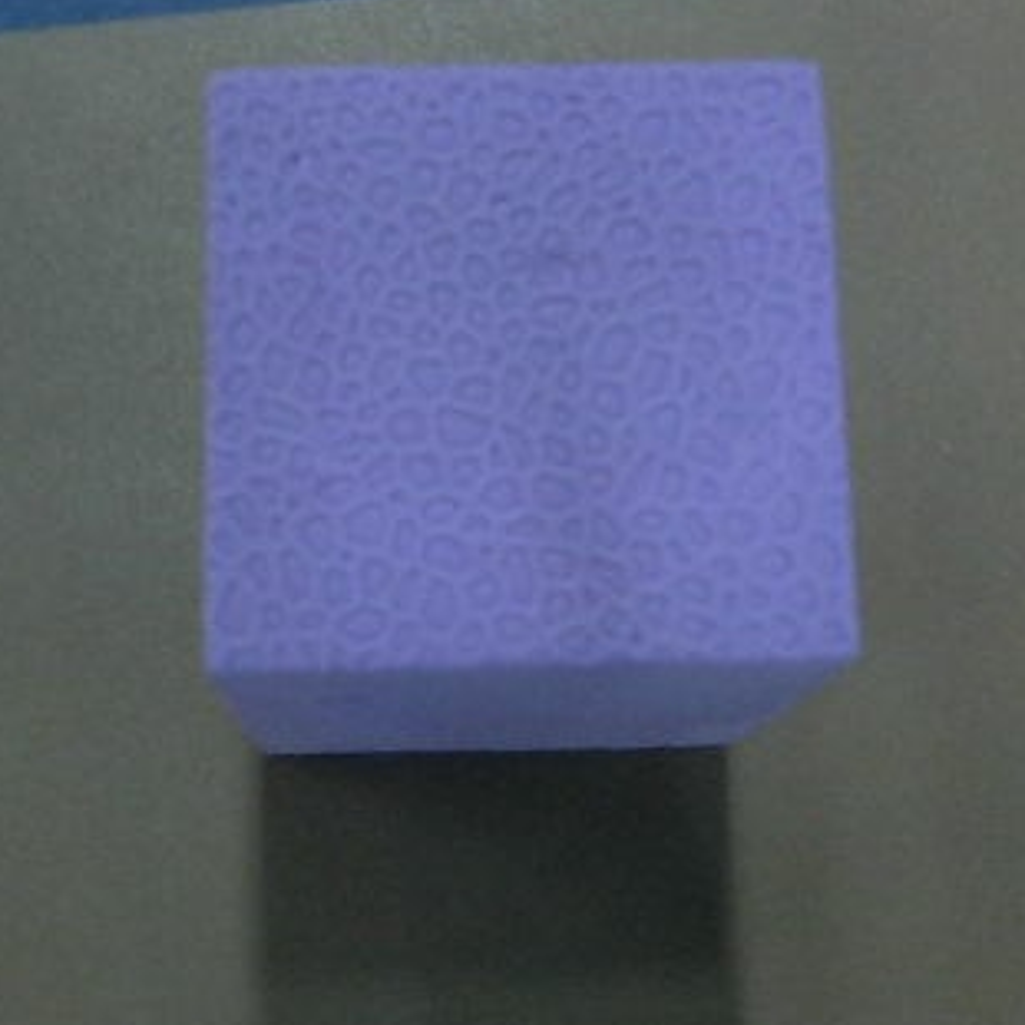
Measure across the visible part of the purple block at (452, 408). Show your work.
Actual span ≈ 6.0 cm
Edge pixels: (206, 412), (844, 402)
Span in the image = √((844 − 206)² + (412 − 402)²) = 638 px
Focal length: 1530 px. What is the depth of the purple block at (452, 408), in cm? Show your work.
Depth = focal length × actual span / span in the image = 1530 × 6.0 / 638 = 14.4 cm
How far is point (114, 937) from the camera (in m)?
0.195
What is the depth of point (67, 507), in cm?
20.3
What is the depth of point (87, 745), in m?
0.199
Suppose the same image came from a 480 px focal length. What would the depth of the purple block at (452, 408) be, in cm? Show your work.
Depth = focal length × actual span / span in the image = 480 × 6.0 / 638 = 4.5 cm
